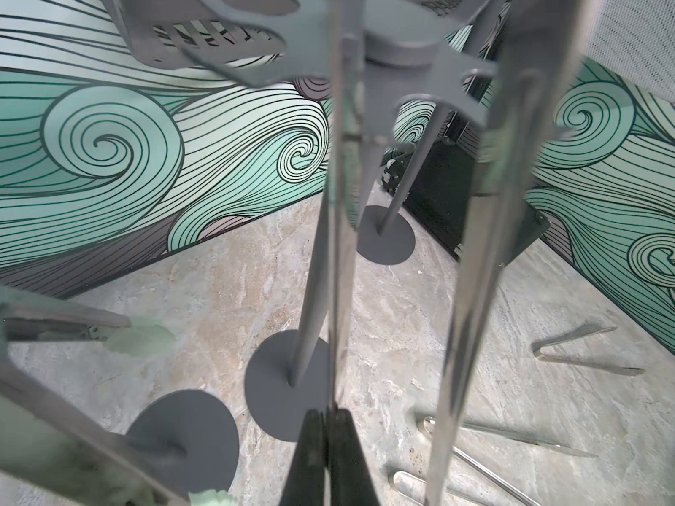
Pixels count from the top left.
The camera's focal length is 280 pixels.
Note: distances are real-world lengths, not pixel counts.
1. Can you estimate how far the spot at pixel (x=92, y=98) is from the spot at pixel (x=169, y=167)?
4.5 inches
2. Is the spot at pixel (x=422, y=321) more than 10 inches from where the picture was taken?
Yes
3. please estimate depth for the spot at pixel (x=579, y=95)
23.1 inches
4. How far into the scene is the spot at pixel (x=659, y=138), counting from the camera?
20.8 inches
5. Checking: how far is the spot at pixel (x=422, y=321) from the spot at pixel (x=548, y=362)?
8.7 inches
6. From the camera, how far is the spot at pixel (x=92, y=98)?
11.7 inches
